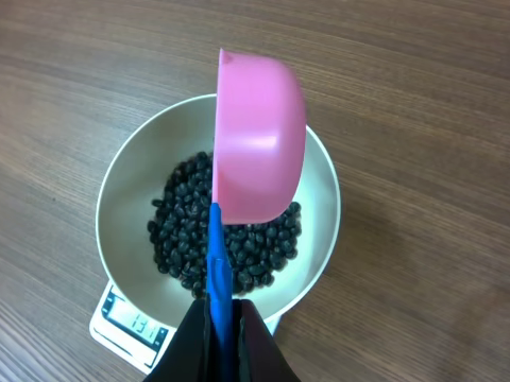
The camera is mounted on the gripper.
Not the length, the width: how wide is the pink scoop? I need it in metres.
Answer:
0.032 metres
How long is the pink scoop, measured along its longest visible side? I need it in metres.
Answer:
0.063 metres
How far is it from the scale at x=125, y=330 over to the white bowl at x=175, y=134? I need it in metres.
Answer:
0.177 metres
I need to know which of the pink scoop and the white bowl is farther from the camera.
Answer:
The white bowl
